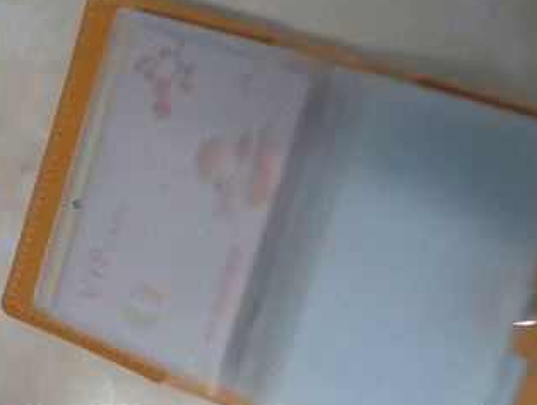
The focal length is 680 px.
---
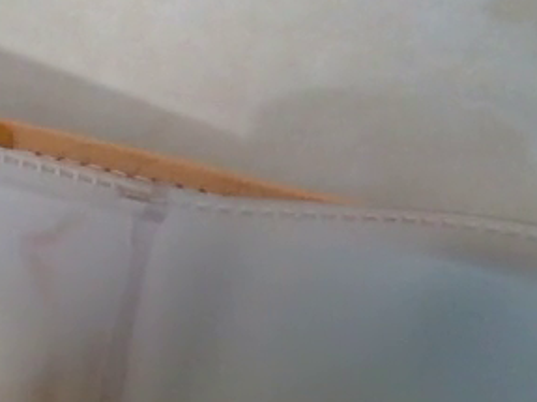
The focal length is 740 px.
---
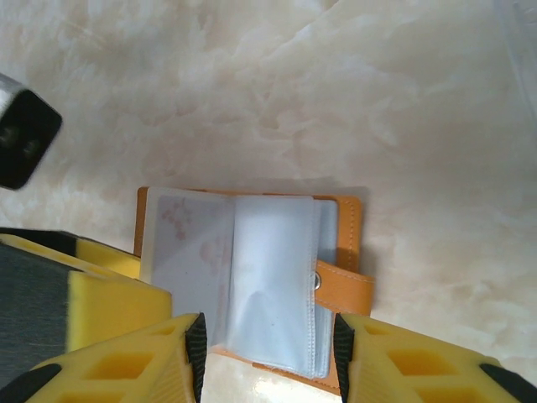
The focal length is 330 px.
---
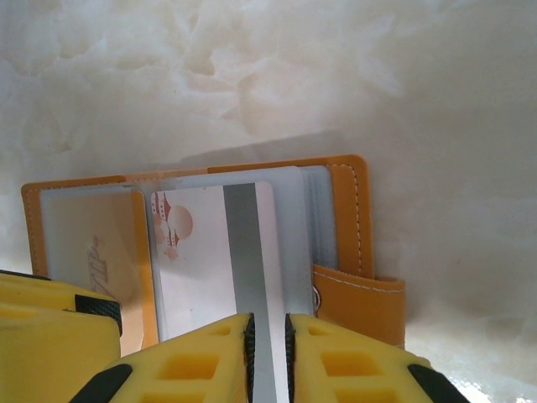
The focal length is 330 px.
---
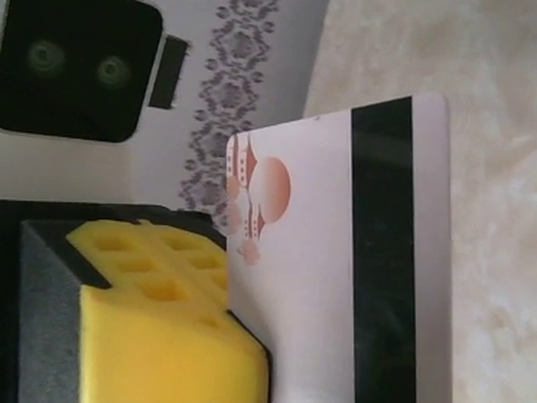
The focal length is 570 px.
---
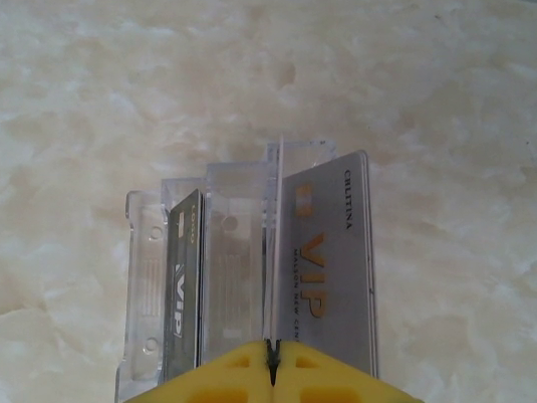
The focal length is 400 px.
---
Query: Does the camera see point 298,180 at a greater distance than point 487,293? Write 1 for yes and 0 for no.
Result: 0
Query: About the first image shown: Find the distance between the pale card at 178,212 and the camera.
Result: 18.7 centimeters.
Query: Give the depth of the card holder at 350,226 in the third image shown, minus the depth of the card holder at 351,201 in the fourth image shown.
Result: 6.1 centimeters.
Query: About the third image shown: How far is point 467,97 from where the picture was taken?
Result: 15.5 centimeters.
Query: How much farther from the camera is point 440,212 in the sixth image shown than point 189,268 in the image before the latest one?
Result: 9.2 centimeters.
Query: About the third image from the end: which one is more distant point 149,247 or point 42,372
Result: Point 149,247.
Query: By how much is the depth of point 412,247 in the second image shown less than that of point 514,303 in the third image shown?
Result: 6.2 centimeters.
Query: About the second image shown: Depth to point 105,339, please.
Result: 8.2 centimeters.
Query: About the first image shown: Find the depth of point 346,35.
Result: 18.4 centimeters.
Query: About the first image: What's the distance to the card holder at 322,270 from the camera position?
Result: 17.5 centimeters.
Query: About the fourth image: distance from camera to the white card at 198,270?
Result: 12.1 centimeters.
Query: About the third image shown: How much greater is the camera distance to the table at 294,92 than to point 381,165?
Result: 2.6 centimeters.
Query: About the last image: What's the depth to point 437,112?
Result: 23.9 centimeters.
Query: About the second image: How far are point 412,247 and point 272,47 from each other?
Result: 2.9 centimeters.
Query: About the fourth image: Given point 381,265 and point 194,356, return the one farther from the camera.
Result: Point 381,265.
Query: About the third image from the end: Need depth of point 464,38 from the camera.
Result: 9.6 centimeters.
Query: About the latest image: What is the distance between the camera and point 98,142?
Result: 24.0 centimeters.
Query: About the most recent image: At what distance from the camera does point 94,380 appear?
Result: 21.2 centimeters.
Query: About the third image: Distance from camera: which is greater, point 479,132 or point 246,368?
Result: Point 246,368.
